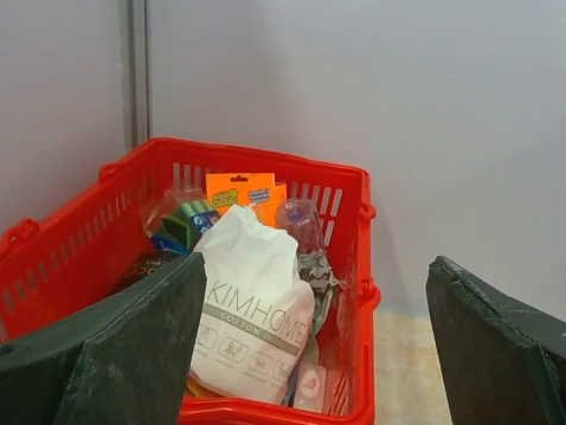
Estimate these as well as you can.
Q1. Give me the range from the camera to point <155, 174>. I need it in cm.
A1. 66.4 centimeters

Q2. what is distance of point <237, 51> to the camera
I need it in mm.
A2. 632 millimeters

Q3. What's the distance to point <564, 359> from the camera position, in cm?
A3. 6.7 centimeters

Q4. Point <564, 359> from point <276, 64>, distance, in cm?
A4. 60.8 centimeters

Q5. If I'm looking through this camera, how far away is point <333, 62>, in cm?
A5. 61.4 centimeters

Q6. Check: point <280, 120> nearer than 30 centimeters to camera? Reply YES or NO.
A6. NO

